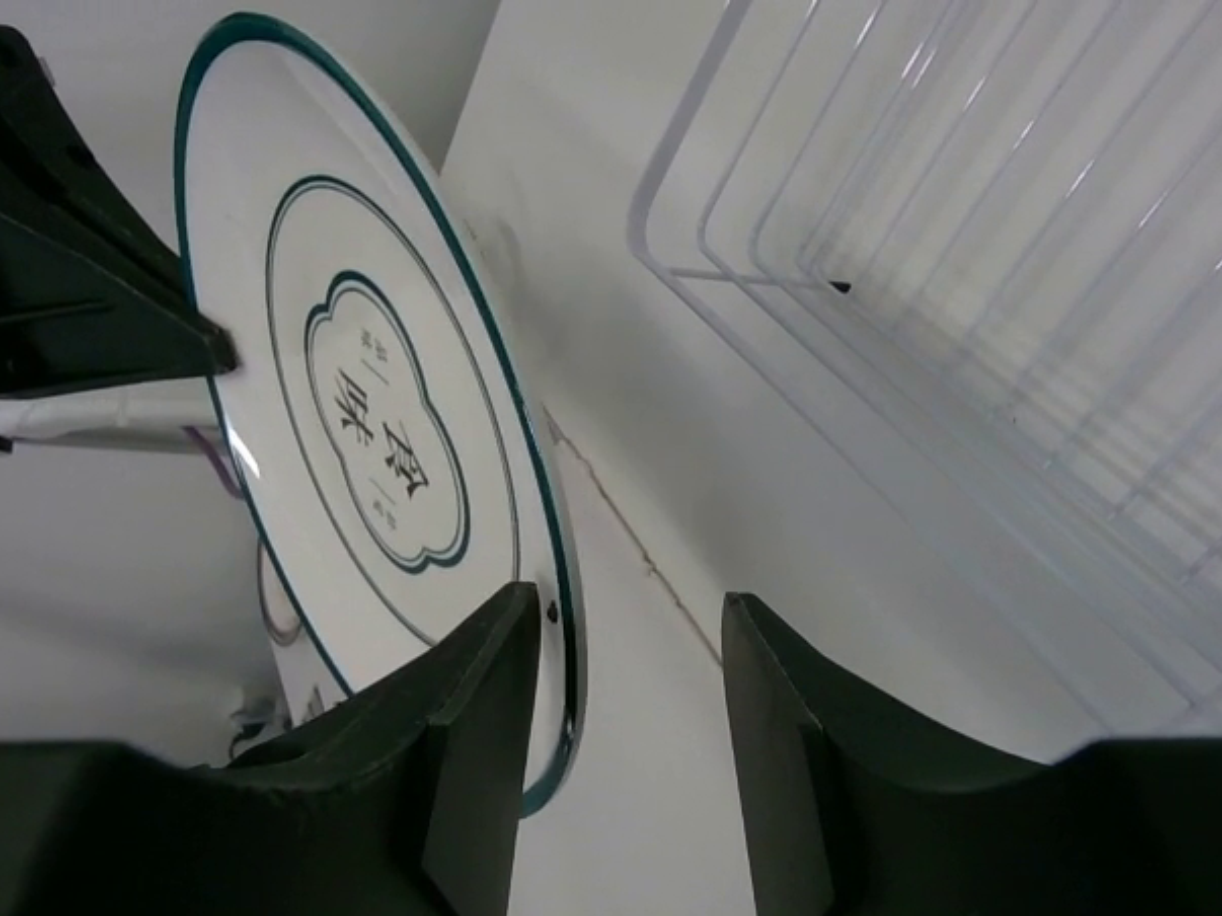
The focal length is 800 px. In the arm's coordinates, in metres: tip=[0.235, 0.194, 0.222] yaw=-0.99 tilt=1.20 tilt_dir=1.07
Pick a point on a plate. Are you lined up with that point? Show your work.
Plate: pixel (384, 424)
Spot straight below the gripper: (624, 612)
Offset right in the image ≈ -0.064 m
Offset up in the image ≈ 0.043 m
Image right, in the arm's axes = (cos(yaw), sin(yaw)) = (cos(-0.99), sin(-0.99)) = (0.549, -0.836)
Image up, in the arm's axes = (-sin(yaw), cos(yaw)) = (0.836, 0.549)
Move = offset right × image right + offset up × image up = -0.064 × (0.549, -0.836) + 0.043 × (0.836, 0.549) = (0.001, 0.077) m
Target = tip + move = (0.235, 0.194) + (0.001, 0.077) = (0.236, 0.271) m
Distance to move = √(0.001² + 0.077²) = 0.077 m
Lined up (within 0.02 m)? 0.077 ≥ 0.02, so no
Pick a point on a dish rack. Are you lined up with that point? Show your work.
Dish rack: pixel (981, 213)
Spot straight below the gripper: (624, 612)
Offset right in the image ≈ -0.034 m (measured in the arm's xy plane; from this camera angle, the point appears right of the landing spot)
Offset up in the image ≈ 0.163 m
Image right, in the arm's axes = (cos(yaw), sin(yaw)) = (cos(-0.99), sin(-0.99)) = (0.549, -0.836)
Image up, in the arm's axes = (-sin(yaw), cos(yaw)) = (0.836, 0.549)
Move = offset right × image right + offset up × image up = -0.034 × (0.549, -0.836) + 0.163 × (0.836, 0.549) = (0.118, 0.118) m
Target = tip + move = (0.235, 0.194) + (0.118, 0.118) = (0.353, 0.312) m
Distance to move = √(0.118² + 0.118²) = 0.167 m
Lined up (within 0.02 m)? 0.167 ≥ 0.02, so no
